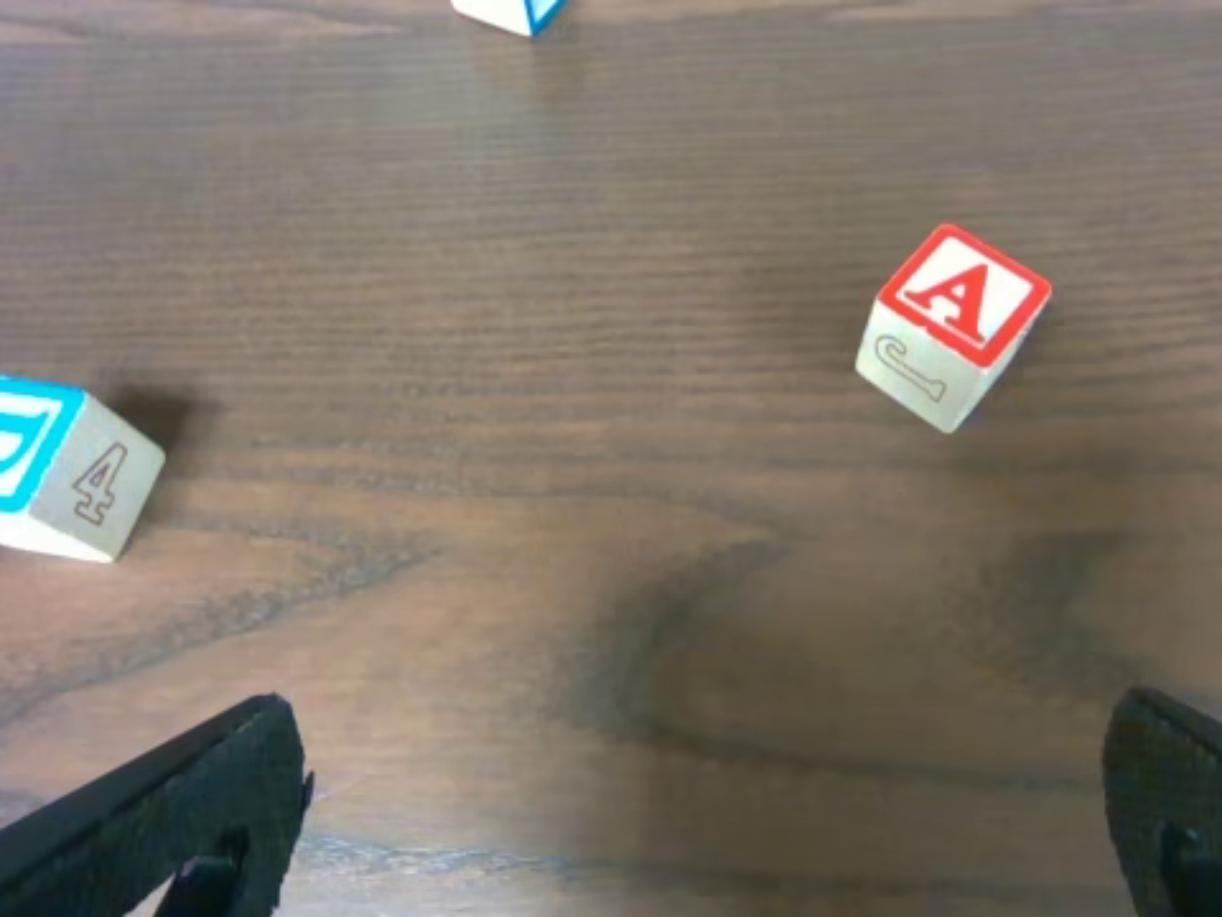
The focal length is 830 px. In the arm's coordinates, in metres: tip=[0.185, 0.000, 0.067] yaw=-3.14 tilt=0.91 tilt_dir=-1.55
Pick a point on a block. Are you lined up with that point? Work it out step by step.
Block: at (958, 324)
Spot straight below the gripper: (698, 811)
Error right in the image ≈ 0.056 m
Error up in the image ≈ 0.096 m
Image right, in the arm's axes = (cos(yaw), sin(yaw)) = (cos(-3.14), sin(-3.14)) = (-1.000, -0.002)
Image up, in the arm's axes = (-sin(yaw), cos(yaw)) = (0.002, -1.000)
Move = error right × image right + error up × image up = 0.056 × (-1.000, -0.002) + 0.096 × (0.002, -1.000) = (-0.056, -0.096) m
Target = tip + move = (0.185, 0.000) + (-0.056, -0.096) = (0.129, -0.096) m
Distance to move = √((-0.056)² + (-0.096)²) = 0.111 m
Lined up (within 0.02 m)? 0.111 ≥ 0.02, so no
